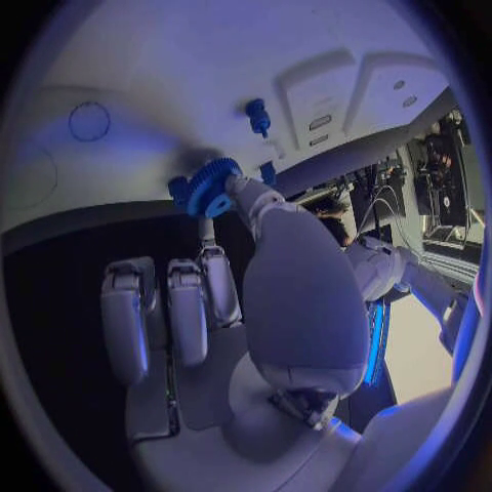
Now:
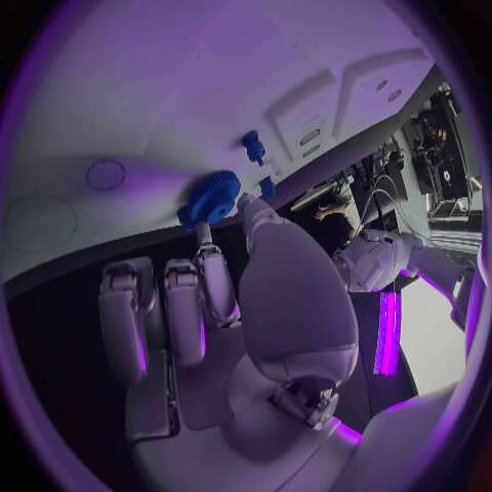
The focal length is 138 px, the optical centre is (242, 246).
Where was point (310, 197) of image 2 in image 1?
[309, 197]
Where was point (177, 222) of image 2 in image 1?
[168, 196]
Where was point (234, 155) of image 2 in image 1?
[234, 125]
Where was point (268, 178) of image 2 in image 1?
[269, 164]
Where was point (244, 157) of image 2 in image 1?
[246, 128]
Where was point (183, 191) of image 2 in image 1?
[176, 160]
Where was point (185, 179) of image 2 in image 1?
[177, 145]
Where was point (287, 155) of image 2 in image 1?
[293, 139]
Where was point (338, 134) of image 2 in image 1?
[348, 130]
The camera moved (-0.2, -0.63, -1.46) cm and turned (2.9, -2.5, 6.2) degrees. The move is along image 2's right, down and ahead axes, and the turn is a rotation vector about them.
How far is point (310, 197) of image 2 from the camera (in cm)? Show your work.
Match in image 1: (309, 197)
Lens distortion: too large to triangulate
Estimated depth ≈ 138.8 cm
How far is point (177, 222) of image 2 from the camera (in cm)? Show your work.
Match in image 1: (168, 196)
Lens distortion: too large to triangulate
Estimated depth ≈ 18.0 cm
